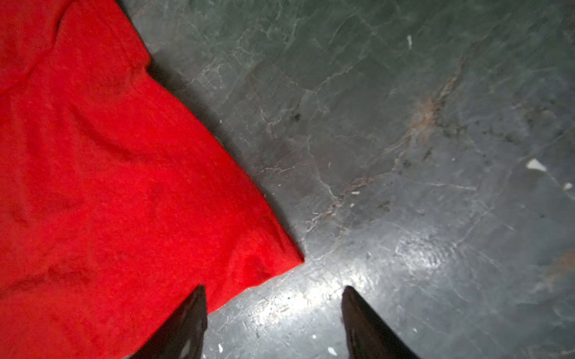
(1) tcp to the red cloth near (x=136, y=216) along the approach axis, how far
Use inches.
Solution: 2.6 inches.
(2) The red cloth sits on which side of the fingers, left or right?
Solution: Left.
